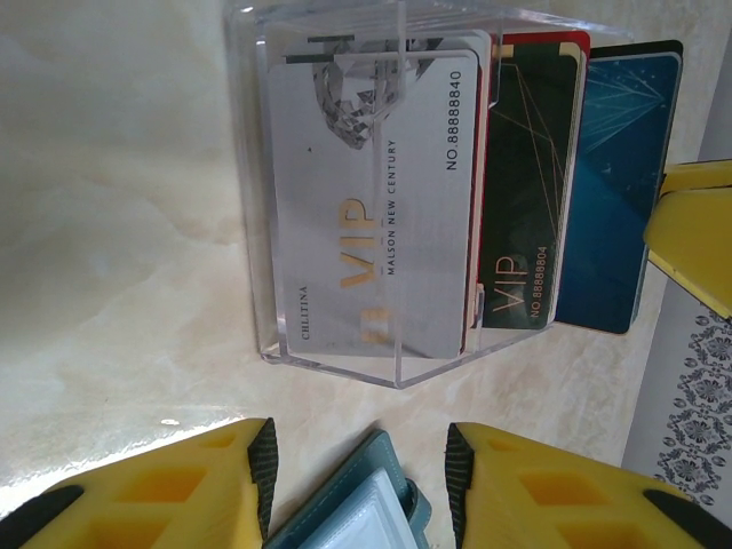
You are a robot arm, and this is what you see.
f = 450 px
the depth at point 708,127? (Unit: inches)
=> 22.2 in.
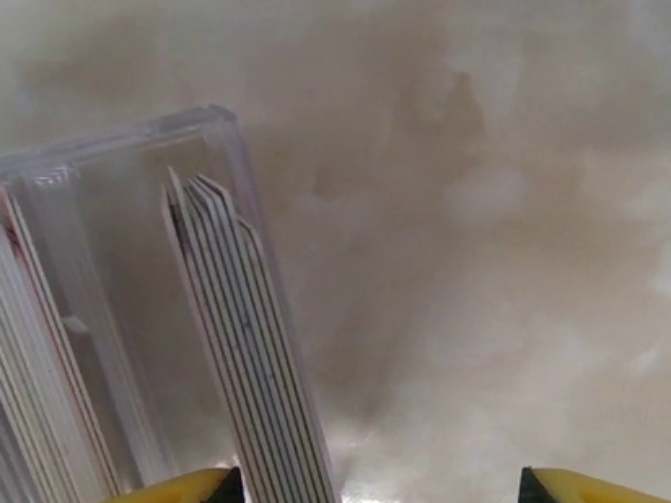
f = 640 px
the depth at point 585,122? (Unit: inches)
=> 5.3 in.
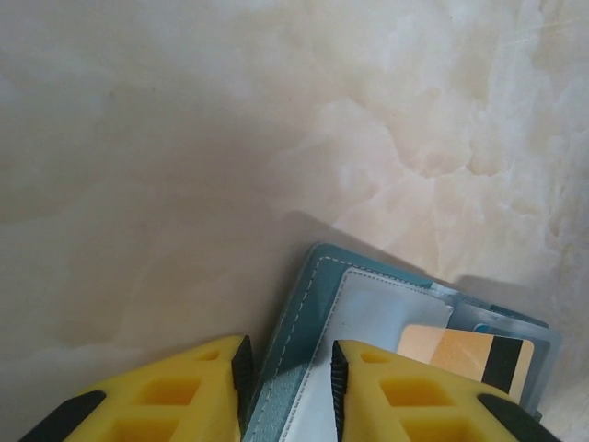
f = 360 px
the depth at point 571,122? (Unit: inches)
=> 6.2 in.
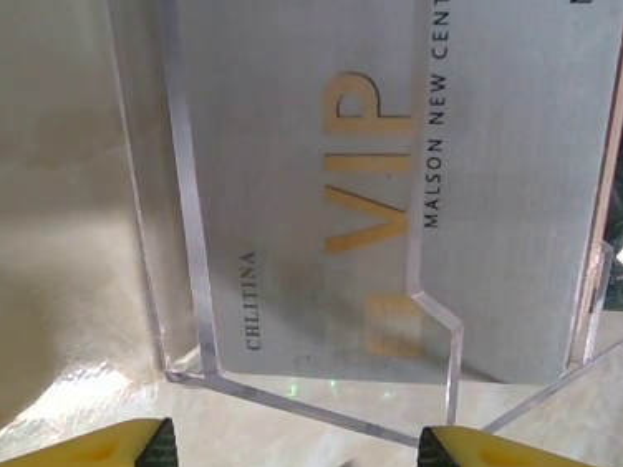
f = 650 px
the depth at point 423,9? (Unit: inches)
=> 3.2 in.
